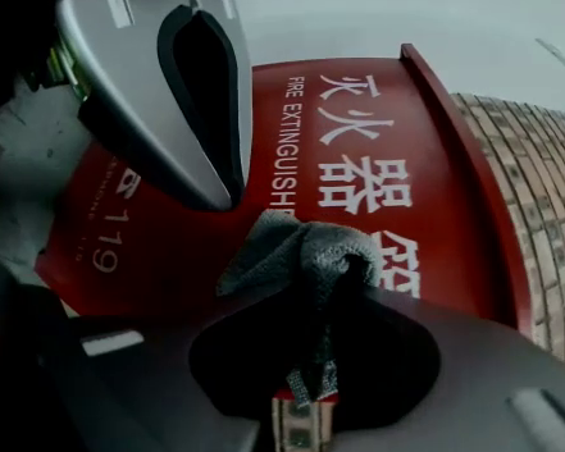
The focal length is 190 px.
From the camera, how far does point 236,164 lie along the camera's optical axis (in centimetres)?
9.4

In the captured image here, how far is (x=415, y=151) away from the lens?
121mm

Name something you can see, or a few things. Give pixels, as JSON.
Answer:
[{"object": "small grey cloth", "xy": [300, 249]}]

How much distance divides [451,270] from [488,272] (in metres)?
0.029

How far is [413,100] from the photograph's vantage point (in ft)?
0.444

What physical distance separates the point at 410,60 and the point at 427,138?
130mm

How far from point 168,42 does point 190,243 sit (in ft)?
0.435

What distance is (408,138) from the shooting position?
12.6 cm

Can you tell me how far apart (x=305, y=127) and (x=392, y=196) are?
9.7 cm

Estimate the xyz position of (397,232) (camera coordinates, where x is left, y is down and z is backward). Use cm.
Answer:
(-7.3, 0.6, -11.1)

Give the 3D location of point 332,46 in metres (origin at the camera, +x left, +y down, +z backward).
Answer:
(-0.099, -0.409, -0.316)

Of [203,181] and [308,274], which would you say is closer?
[203,181]

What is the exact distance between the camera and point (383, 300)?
75mm

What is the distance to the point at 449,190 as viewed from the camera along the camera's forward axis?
10.6 centimetres

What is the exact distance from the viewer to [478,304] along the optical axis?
0.083 metres

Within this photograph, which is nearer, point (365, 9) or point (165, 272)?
point (165, 272)

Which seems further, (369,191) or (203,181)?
(369,191)

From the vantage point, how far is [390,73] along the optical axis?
154 mm
